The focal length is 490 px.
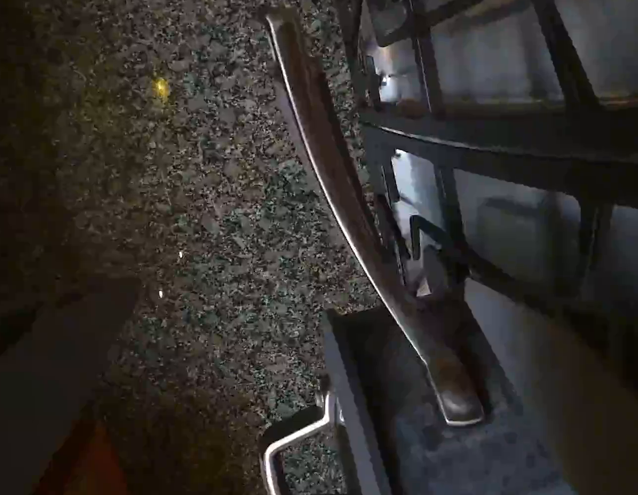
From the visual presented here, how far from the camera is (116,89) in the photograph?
568mm

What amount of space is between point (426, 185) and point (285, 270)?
0.32 metres

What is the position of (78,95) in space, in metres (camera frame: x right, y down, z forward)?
(-0.304, -0.183, 0.564)

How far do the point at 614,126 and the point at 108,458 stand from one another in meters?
0.74

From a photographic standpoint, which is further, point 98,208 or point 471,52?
point 98,208

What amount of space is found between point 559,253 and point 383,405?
10.4 cm

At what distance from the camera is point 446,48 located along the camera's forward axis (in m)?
0.28

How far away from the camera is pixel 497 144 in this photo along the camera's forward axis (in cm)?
23.6

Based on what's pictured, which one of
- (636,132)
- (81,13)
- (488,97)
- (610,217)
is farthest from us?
(81,13)

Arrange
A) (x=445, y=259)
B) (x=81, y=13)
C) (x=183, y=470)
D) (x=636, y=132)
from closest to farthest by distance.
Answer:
(x=636, y=132)
(x=445, y=259)
(x=81, y=13)
(x=183, y=470)

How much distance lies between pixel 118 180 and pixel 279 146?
0.697 feet

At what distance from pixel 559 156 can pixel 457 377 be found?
9.6 cm

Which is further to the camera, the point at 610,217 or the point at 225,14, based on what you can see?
the point at 225,14

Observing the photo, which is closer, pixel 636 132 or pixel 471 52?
pixel 636 132

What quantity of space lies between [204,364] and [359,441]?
53.1cm

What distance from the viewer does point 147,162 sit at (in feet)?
1.96

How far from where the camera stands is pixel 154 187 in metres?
0.61

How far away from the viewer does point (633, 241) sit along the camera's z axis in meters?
0.17

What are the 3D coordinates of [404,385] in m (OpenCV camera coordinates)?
(0.034, 0.055, 0.197)

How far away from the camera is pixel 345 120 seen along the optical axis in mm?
613

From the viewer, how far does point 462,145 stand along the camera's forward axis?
0.28m

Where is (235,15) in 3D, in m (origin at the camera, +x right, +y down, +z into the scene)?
(-0.105, -0.286, 0.560)

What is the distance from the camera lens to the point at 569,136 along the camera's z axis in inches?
6.98
